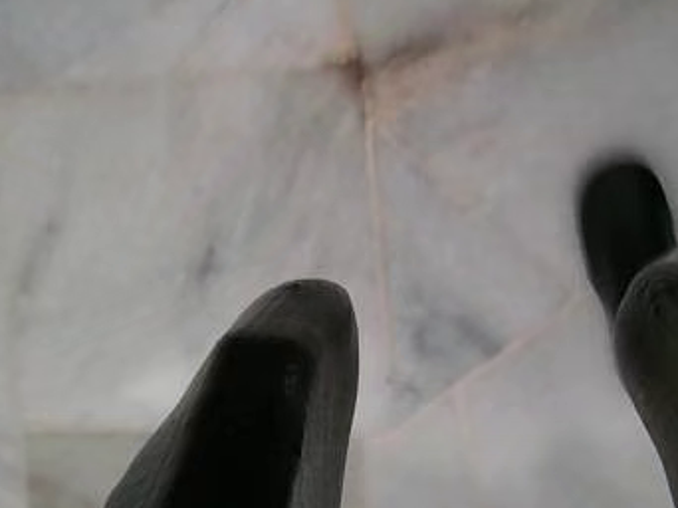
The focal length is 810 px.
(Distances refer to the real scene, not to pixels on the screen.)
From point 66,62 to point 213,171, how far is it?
0.591 feet

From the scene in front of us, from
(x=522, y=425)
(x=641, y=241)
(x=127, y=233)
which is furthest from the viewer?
(x=127, y=233)

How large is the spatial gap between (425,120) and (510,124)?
74 mm

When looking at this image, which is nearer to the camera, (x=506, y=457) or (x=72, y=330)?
(x=506, y=457)

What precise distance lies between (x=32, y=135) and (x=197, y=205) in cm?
18.4

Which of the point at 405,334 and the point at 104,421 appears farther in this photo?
the point at 104,421

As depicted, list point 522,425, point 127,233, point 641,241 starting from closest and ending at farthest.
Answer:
point 641,241 → point 522,425 → point 127,233

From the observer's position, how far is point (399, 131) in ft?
2.290

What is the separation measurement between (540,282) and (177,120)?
0.361 meters

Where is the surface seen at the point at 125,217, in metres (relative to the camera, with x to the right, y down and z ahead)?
(-0.199, -0.035, 0.792)

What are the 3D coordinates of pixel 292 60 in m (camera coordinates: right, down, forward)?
(-0.040, -0.171, 0.722)

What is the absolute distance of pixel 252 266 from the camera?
2.479 ft

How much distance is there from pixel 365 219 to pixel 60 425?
0.385 m

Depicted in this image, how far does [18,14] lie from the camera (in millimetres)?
804

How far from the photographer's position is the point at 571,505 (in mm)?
689

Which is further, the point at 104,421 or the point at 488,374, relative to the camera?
the point at 104,421

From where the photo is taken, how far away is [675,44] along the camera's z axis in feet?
2.037

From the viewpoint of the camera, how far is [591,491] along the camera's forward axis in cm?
68.2

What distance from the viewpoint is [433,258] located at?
0.701 m

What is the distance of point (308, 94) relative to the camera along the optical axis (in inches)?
28.35

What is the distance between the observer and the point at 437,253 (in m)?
0.699

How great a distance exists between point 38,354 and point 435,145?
0.454 meters

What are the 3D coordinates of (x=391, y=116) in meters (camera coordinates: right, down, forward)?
(0.046, -0.119, 0.698)
